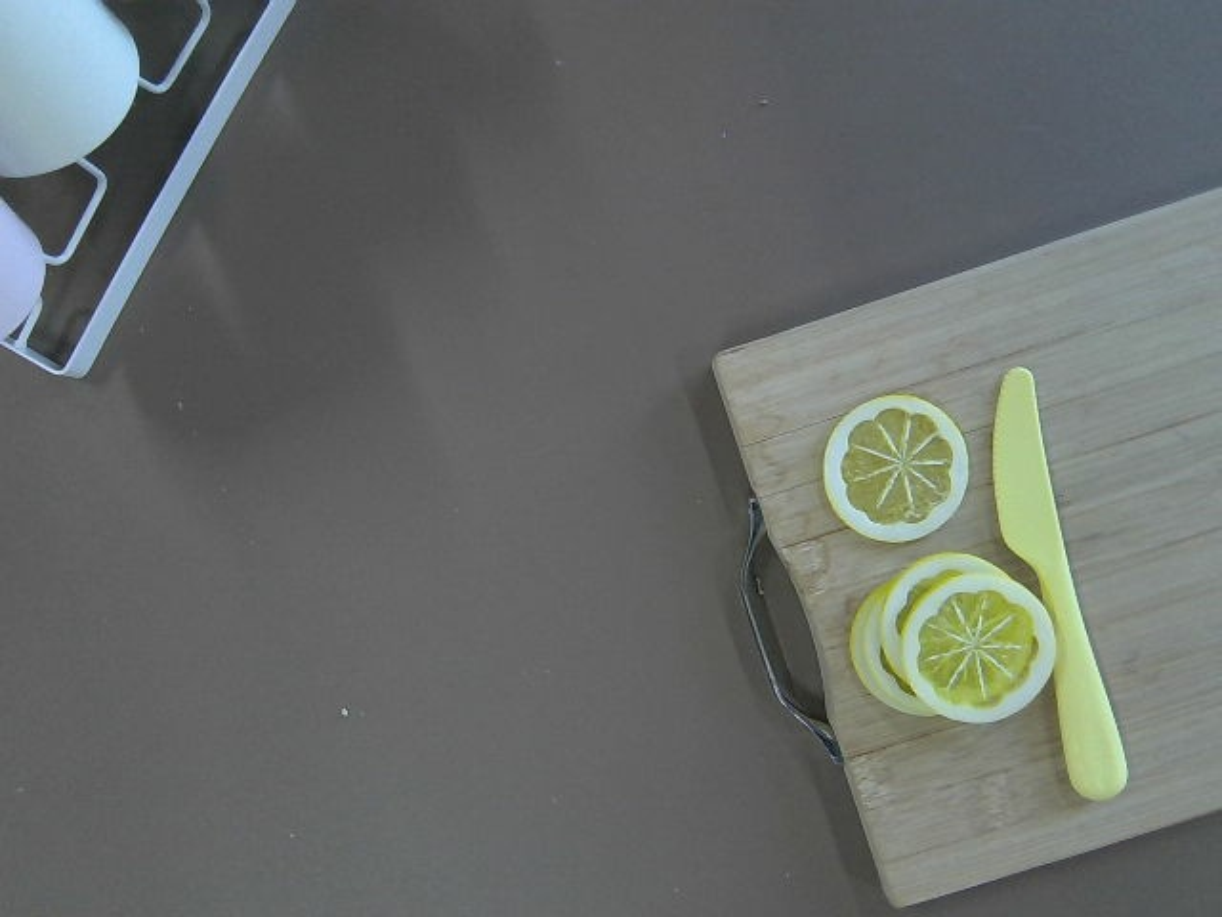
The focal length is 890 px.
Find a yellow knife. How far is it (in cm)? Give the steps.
Pixel: (1049, 575)
Edges: (1000, 385), (1100, 799)
Apparent size = sqrt((1100 - 1000)^2 + (799 - 385)^2) = 426 px
Actual size: about 16.7 cm
Depth = focal length * actual size / apparent size = 890 * 16.7 / 426 = 34.9 cm
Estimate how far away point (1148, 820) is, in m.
0.352
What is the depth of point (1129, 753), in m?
0.353
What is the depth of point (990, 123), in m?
0.376
